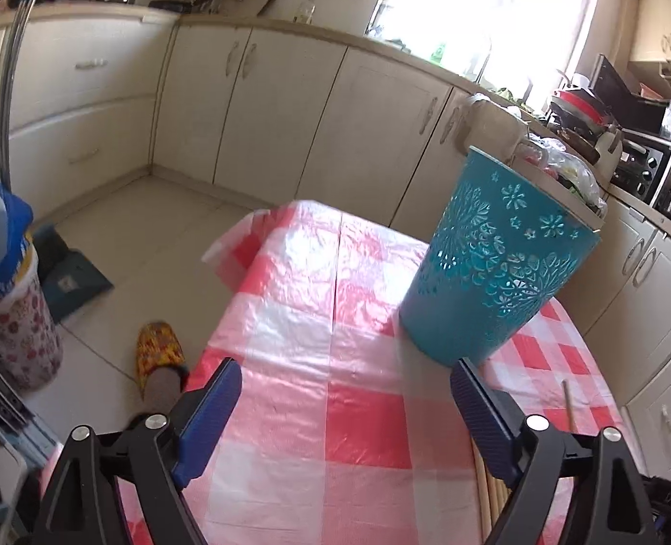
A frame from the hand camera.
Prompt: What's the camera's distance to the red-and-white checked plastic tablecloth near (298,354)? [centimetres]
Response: I'd estimate 19.6 cm.

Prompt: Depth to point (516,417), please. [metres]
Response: It's roughly 0.072 m from the lens.

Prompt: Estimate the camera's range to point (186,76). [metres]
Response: Point (186,76) sits about 0.912 m away.

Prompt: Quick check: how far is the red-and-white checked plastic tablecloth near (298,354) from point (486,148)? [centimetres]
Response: ~85.7 cm

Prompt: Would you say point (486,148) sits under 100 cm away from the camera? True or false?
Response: True

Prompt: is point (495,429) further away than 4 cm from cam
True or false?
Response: True

